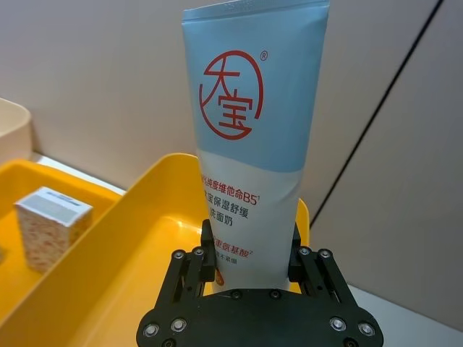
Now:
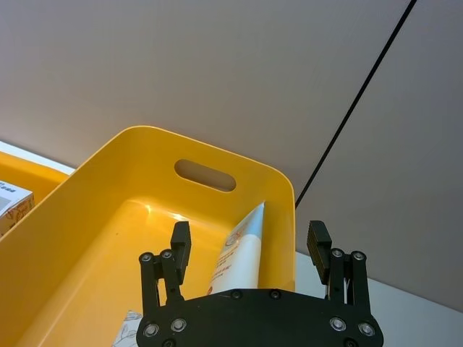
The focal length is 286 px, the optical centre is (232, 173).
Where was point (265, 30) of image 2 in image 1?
hidden
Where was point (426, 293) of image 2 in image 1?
[440, 316]
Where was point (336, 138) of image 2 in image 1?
[347, 167]
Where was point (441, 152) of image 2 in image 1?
[442, 181]
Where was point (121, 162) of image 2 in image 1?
[160, 183]
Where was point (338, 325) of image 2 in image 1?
on the gripper
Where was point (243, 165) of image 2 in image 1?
hidden
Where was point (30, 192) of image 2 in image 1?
[91, 207]
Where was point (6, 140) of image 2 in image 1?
[63, 162]
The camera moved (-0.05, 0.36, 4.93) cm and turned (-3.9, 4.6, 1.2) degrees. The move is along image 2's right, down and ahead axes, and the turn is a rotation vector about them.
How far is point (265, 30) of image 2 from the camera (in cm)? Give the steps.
In image 1: hidden, so can't triangulate
Depth by eye ≈ 25.4 cm
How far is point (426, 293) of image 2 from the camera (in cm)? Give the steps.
In image 1: (440, 316)
Lens distortion: small
With the camera's turn undone = (440, 316) rotated by (3.9, -4.6, -1.2) degrees = (404, 282)
Disparity in x = 404 − 426 = -22 px
Pixels from centre = 404 − 232 = 172 px
Depth = (focal length × move right − pixels from centre × move ahead) / disparity = (286 × (-0.05) − 172 × 4.93) / (-22) = (-14.3 − 847.96) / (-22) = -862.26 / (-22) = 39.2 cm
